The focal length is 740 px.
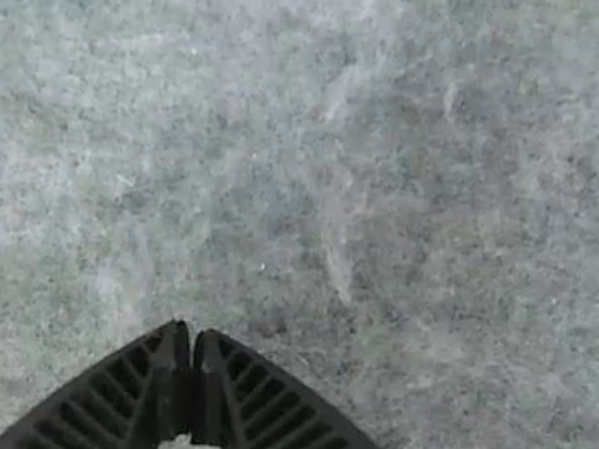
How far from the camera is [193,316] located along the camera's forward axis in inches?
5.78

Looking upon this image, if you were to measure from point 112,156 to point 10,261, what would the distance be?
29 mm

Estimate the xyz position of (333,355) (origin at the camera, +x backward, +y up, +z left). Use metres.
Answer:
(-0.152, -0.027, -0.007)

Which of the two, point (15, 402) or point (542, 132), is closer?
point (15, 402)

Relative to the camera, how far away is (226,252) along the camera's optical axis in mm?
148

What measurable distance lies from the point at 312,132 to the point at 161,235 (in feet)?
0.12

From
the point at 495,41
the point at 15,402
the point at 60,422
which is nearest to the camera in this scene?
the point at 60,422

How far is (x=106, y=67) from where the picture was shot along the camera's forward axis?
5.68 inches

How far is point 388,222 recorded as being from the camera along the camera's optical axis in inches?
6.10

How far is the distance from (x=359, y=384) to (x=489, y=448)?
31 millimetres

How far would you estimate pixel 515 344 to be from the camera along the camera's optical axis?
16.1cm

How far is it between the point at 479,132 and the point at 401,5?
31 millimetres

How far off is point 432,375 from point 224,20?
0.09 metres

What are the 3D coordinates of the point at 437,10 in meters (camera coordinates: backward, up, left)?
(-0.157, 0.045, -0.028)

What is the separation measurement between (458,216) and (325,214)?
0.03 metres

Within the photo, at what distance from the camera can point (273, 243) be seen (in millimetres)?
150

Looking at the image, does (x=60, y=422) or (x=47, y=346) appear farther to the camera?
(x=47, y=346)

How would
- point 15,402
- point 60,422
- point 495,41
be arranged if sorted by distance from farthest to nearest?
point 495,41
point 15,402
point 60,422

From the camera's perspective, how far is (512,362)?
16.0 cm

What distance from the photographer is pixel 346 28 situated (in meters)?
0.15

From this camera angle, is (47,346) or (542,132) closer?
(47,346)

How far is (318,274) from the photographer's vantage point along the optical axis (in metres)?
0.15

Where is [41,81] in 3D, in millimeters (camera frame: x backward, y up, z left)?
(-142, 28, 51)
